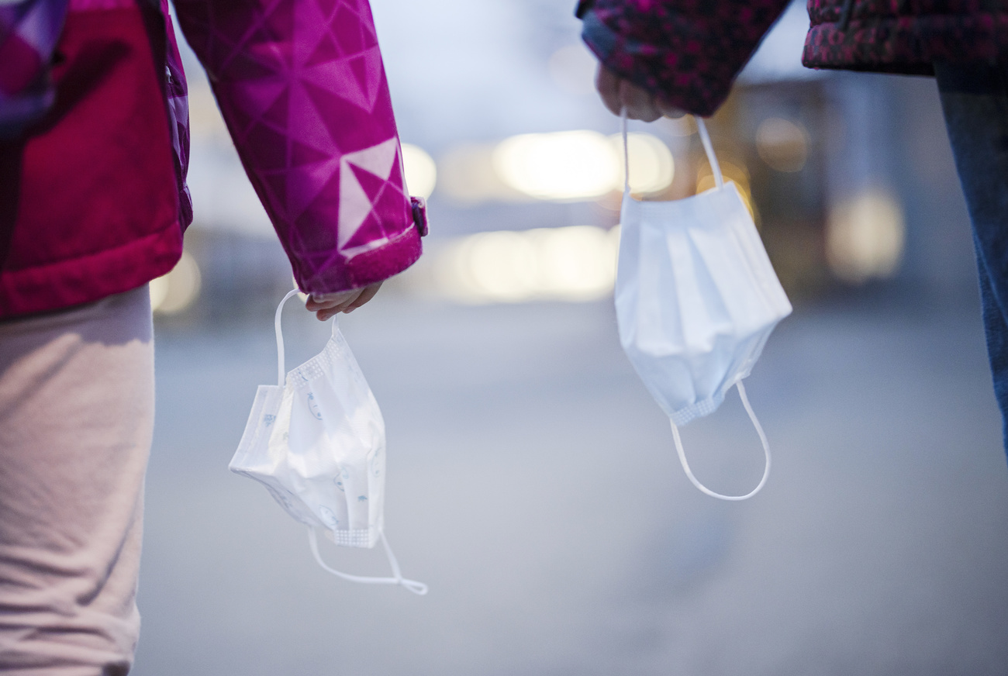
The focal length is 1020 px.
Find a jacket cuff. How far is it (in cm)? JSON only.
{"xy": [365, 265], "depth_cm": 65.9}
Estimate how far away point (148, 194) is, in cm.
58.6
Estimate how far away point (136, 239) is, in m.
0.581
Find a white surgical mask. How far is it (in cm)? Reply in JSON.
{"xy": [695, 302], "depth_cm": 82.3}
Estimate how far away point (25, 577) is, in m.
0.554
